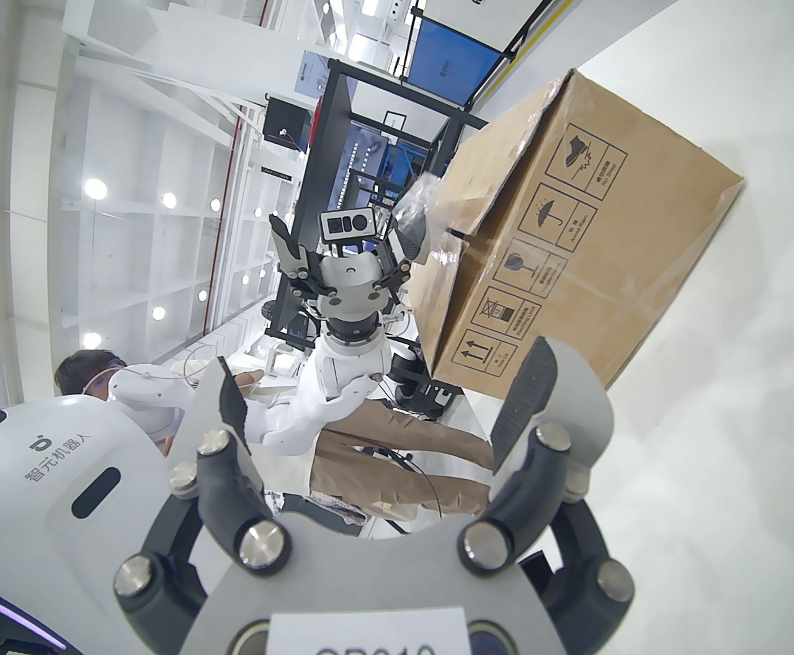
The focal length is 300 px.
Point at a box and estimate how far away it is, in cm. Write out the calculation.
Location: (583, 212)
Endpoints: (463, 386), (638, 109)
Size in the image = √((638 − 463)² + (386 − 109)²) = 328 px
True size ≈ 24.1 cm
Distance = focal length × true size / size in the image = 300 × 24.1 / 328 = 22.0 cm
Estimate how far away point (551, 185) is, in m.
0.20
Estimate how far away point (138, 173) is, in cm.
381.1
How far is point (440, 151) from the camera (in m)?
0.81
